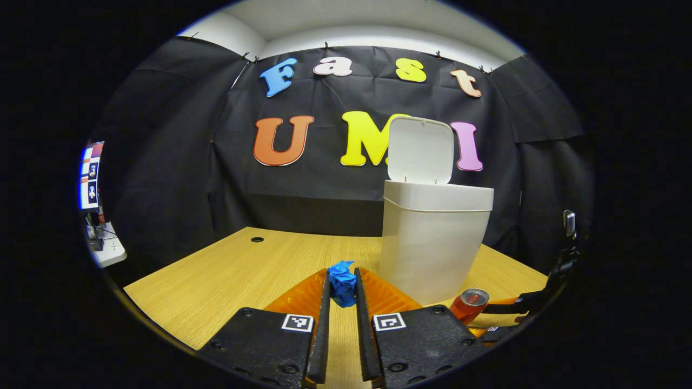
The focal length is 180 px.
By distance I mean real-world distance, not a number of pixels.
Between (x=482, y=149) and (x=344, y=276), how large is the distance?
923 millimetres

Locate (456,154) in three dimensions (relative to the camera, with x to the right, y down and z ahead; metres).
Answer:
(0.517, -0.225, 0.651)

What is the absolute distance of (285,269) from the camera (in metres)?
0.392

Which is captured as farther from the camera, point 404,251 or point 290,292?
point 404,251

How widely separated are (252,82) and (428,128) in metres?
0.951

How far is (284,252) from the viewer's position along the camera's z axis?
19.38 inches

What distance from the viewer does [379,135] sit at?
0.709 metres

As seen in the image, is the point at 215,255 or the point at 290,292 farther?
the point at 215,255

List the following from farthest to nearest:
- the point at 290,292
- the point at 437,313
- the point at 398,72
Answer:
the point at 398,72 → the point at 290,292 → the point at 437,313

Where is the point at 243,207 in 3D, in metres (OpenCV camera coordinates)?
(-0.477, 0.056, 0.724)

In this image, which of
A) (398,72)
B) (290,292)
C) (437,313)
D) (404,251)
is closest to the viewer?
(437,313)

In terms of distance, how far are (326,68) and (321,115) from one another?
13.99 inches

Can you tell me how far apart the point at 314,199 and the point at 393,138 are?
0.447 m

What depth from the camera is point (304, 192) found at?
72.4 centimetres

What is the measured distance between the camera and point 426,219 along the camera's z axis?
0.218 m

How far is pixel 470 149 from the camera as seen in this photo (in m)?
0.634

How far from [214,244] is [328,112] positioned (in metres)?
0.779

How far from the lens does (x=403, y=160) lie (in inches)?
15.36

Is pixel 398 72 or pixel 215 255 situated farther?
pixel 398 72

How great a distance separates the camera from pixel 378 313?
2.80 inches

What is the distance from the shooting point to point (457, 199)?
0.699 feet

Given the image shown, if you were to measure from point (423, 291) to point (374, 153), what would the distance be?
0.622 metres

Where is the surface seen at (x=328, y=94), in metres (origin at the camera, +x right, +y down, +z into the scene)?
(-0.071, -0.564, 0.694)
